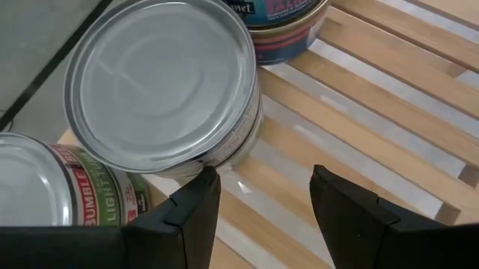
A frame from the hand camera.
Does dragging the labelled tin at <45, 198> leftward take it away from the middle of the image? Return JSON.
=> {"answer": "yes"}
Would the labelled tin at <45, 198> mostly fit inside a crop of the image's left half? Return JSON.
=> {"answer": "yes"}
